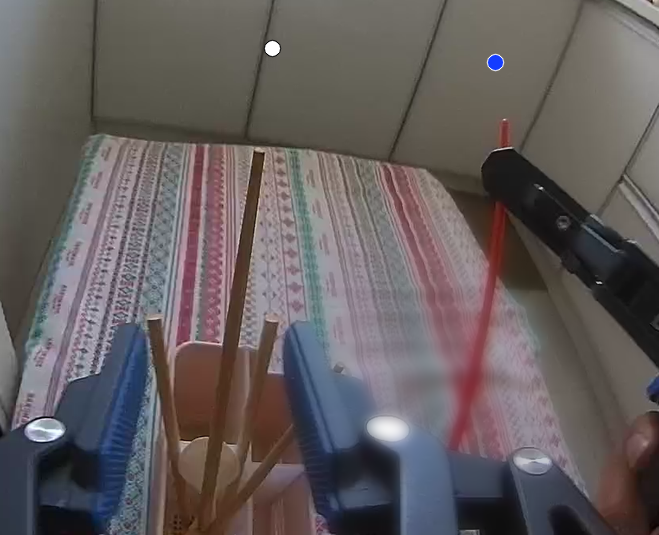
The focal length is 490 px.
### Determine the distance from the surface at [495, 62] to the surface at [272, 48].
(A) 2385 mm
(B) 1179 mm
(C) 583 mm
(C)

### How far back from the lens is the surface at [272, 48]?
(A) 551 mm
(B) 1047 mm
(B)

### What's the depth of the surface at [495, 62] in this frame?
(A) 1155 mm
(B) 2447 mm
(A)

